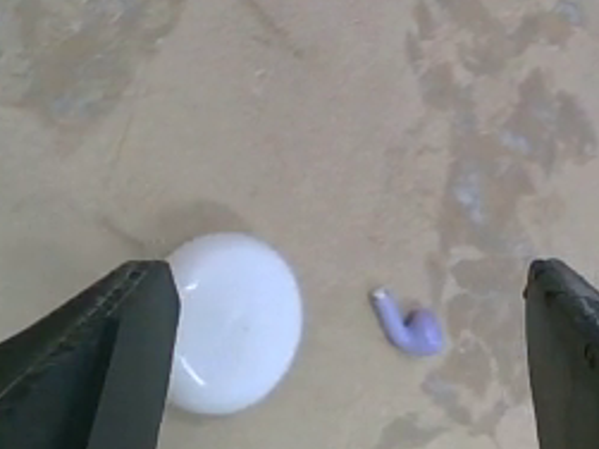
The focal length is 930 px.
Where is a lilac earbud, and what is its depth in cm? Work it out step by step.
Position in the image: (409, 323)
Edge pixels: (375, 314), (441, 342)
Size in the image = sqrt((441 - 375)**2 + (342 - 314)**2) = 72 px
Physical size ~ 2.6 cm
Distance = focal length * physical size / size in the image = 930 * 2.6 / 72 = 33.6 cm
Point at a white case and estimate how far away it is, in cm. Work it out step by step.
Position in the image: (230, 321)
Edge pixels: (234, 232), (237, 411)
Size in the image = sqrt((237 - 234)**2 + (411 - 232)**2) = 179 px
Physical size ~ 4.9 cm
Distance = focal length * physical size / size in the image = 930 * 4.9 / 179 = 25.5 cm
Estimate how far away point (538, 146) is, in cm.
38.5
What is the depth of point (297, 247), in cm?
29.3
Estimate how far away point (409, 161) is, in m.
0.33
